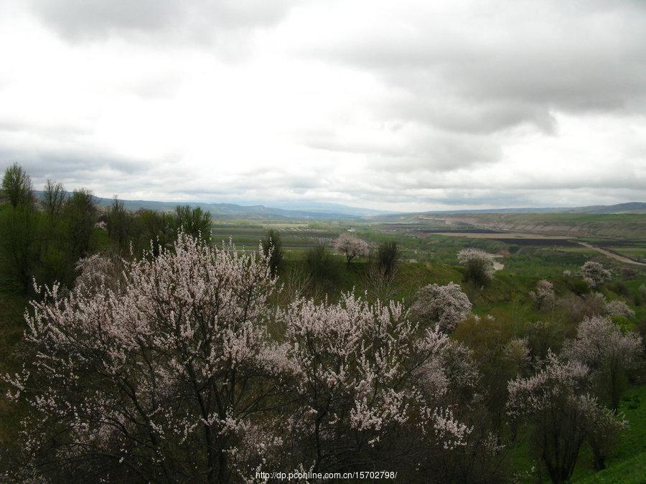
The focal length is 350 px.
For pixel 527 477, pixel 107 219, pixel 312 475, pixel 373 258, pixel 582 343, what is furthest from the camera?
pixel 373 258

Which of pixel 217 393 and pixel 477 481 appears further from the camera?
pixel 477 481

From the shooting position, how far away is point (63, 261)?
29.9 metres

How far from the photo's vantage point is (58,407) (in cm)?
1177

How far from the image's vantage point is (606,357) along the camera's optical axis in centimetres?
2620

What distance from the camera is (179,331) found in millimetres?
10047

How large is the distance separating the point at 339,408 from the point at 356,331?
242 cm

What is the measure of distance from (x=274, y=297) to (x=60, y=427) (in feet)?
58.5

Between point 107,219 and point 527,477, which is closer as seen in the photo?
point 527,477

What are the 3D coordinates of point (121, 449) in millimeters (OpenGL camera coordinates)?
(-5933, -6113, -10289)

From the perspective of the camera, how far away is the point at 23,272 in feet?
98.2

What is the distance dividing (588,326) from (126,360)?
4139 cm

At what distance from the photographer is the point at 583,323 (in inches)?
1467

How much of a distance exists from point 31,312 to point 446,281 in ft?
189

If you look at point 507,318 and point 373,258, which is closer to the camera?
point 507,318

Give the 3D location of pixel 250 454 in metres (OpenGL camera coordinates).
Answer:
(-2.48, -7.32, -12.02)

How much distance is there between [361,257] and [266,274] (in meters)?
54.2

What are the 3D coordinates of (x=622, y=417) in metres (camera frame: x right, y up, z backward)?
(19.96, -11.71, -23.25)

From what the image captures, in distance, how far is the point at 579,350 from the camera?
1243 inches

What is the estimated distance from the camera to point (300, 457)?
38.0 feet

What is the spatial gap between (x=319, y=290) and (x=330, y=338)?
108ft

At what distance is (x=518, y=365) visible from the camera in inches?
1094

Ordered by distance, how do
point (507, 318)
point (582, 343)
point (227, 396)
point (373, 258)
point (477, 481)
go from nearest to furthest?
point (227, 396) → point (477, 481) → point (582, 343) → point (507, 318) → point (373, 258)
